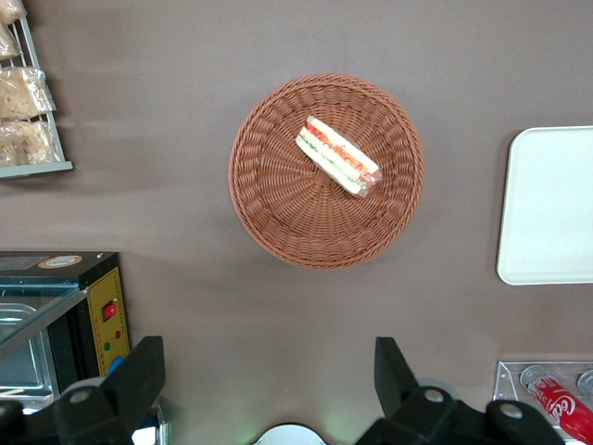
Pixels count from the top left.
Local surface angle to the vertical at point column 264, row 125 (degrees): 31
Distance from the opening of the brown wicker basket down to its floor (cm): 4.5
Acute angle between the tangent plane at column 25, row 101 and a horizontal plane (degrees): 11
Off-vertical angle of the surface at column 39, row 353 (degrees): 80
